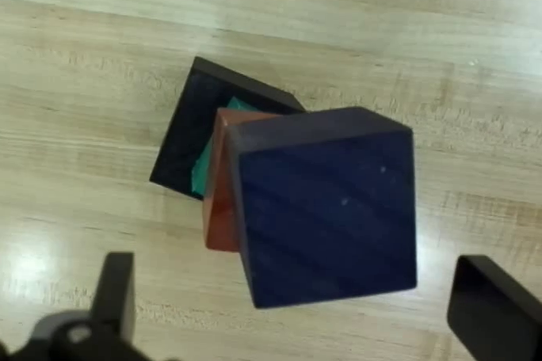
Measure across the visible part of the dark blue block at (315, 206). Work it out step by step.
Actual size ≈ 5.1 cm
Edge pixels: (236, 216), (414, 195)
Size in the image = √((414 - 236)² + (216 - 195)²) = 179 px
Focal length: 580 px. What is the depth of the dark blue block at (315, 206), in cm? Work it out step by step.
Distance from the camera = focal length · actual size / size in the image = 580 · 5.1 / 179 = 16.5 cm
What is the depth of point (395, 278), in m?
0.175
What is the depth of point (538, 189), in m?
0.375
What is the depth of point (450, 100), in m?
0.360
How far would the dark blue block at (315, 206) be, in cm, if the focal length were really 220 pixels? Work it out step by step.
Distance from the camera = focal length · actual size / size in the image = 220 · 5.1 / 179 = 6.3 cm
